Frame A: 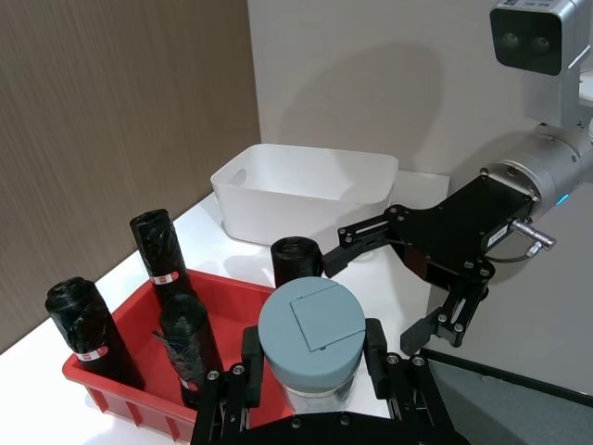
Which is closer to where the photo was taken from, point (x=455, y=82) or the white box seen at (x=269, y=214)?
the white box seen at (x=269, y=214)
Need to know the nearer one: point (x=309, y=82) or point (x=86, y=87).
point (x=86, y=87)
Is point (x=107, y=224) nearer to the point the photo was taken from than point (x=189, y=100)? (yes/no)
yes
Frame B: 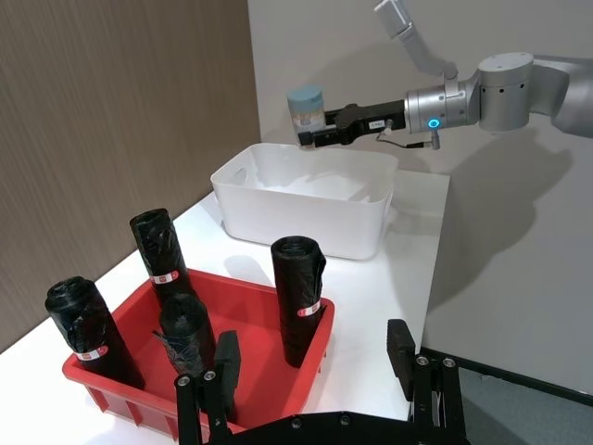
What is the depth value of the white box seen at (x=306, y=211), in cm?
about 56.1 centimeters
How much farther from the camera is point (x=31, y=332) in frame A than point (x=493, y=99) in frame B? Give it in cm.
6.6 centimeters
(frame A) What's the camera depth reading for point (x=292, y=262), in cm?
about 34.8 centimeters
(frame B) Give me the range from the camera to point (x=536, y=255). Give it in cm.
about 90.2 centimeters
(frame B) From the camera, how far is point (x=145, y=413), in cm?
about 35.6 centimeters
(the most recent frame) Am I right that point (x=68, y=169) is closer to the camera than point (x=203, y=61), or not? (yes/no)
yes
